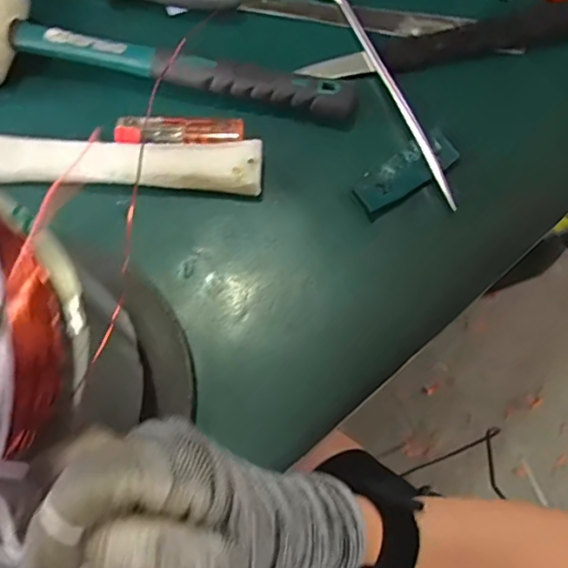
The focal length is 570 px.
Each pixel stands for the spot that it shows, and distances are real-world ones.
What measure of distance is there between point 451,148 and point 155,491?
0.30 m

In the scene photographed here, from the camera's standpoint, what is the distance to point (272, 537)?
220 mm

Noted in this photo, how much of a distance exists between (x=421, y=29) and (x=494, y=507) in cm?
32.6

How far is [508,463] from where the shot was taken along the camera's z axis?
3.290ft

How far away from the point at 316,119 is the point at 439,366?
2.579ft

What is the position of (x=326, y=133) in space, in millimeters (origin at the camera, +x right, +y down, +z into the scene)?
(30, -106, 410)

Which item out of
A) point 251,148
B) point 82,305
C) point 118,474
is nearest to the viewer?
point 118,474

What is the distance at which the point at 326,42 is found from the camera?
42.6 cm

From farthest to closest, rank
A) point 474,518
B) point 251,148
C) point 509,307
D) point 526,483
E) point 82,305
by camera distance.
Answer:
1. point 509,307
2. point 526,483
3. point 251,148
4. point 474,518
5. point 82,305

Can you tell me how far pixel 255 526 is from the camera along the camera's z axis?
0.21 metres

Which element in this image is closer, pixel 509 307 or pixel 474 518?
pixel 474 518

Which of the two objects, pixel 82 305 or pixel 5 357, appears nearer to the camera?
pixel 5 357

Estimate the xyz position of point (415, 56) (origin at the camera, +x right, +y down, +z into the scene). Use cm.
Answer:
(9.5, -16.6, 42.6)

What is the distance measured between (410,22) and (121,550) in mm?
398

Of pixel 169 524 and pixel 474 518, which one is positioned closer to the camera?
pixel 169 524

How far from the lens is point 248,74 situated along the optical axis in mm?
388

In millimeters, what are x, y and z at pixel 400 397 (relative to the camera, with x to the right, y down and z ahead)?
(215, 210, 1074)

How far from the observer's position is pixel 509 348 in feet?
3.88

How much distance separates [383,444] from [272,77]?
0.84 meters

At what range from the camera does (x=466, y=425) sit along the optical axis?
1087 millimetres

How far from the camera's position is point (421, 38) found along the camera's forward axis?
414 mm

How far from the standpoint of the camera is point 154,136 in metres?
0.39
